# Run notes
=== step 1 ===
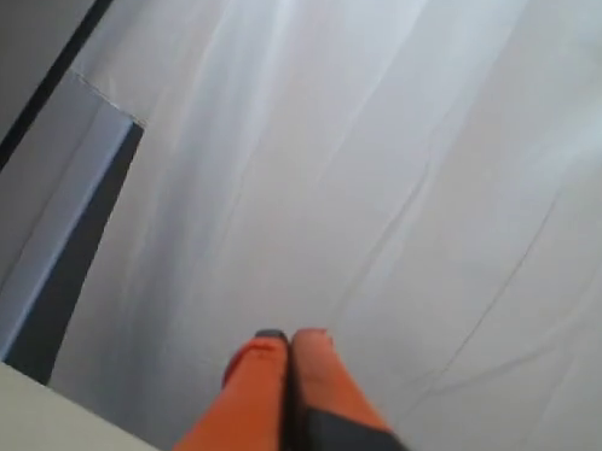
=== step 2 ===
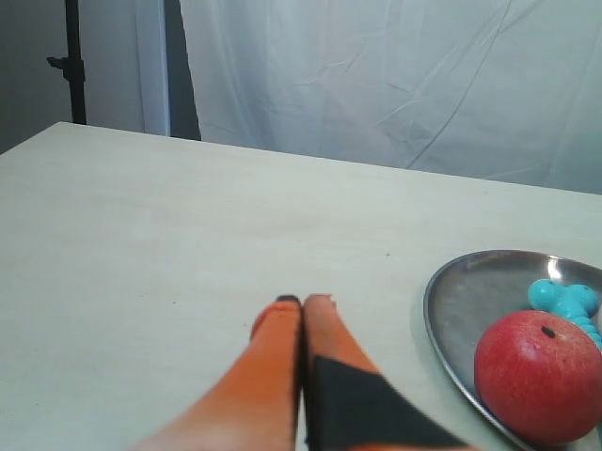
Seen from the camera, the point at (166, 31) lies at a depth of 95 cm.
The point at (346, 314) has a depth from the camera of 40 cm.
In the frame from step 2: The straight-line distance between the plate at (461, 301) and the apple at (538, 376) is 14 cm.
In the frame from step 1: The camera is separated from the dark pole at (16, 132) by 75 cm.
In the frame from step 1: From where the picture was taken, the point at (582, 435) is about 78 cm away.
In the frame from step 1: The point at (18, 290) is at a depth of 104 cm.
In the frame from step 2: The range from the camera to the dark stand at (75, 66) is 74 cm.
